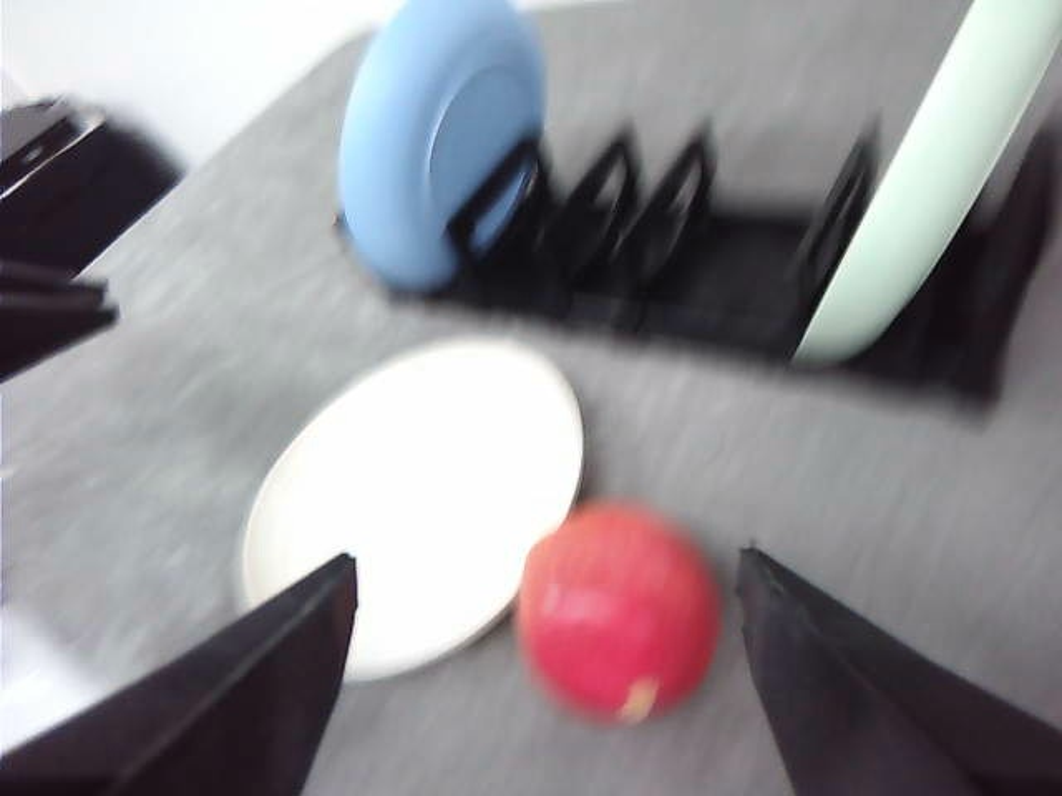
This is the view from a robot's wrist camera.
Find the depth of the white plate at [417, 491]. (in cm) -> 42.6 cm
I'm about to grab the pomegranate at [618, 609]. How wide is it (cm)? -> 7.7 cm
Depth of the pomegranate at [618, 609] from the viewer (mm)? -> 261 mm
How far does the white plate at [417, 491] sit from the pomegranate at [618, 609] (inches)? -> 7.6 in
